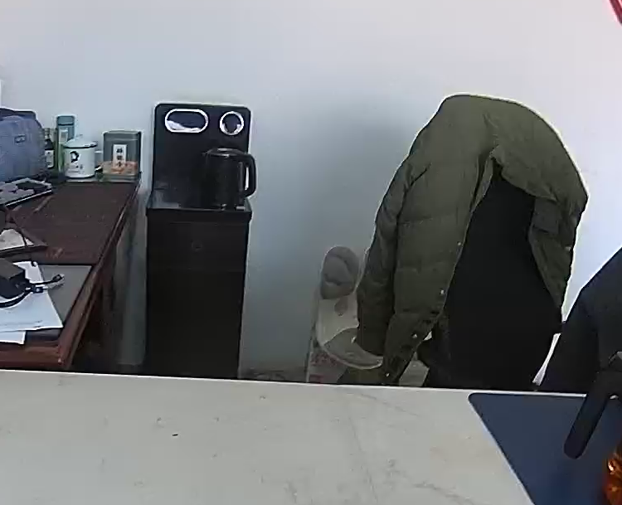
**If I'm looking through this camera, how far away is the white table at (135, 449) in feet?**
1.7ft.

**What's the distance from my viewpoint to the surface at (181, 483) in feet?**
1.6ft.

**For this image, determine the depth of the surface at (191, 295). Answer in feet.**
6.0ft.

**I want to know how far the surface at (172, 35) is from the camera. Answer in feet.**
6.1ft.

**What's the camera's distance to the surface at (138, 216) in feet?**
6.3ft.

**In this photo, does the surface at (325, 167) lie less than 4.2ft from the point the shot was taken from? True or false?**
False.

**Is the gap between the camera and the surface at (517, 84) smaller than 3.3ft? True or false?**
False.

